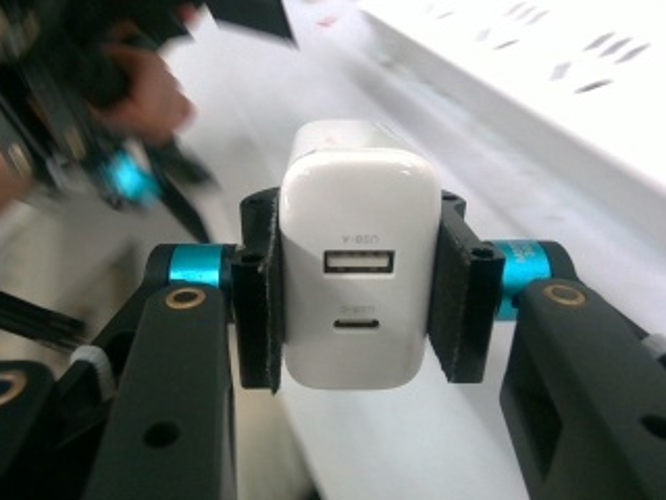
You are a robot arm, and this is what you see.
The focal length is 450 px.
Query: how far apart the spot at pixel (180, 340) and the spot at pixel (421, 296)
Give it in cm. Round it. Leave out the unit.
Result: 6
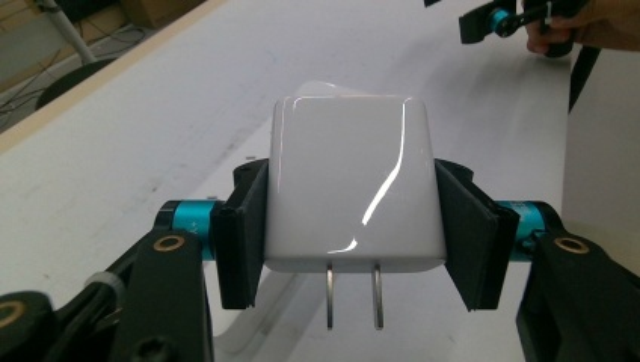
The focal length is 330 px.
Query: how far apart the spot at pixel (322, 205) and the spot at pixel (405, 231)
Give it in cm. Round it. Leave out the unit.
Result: 2
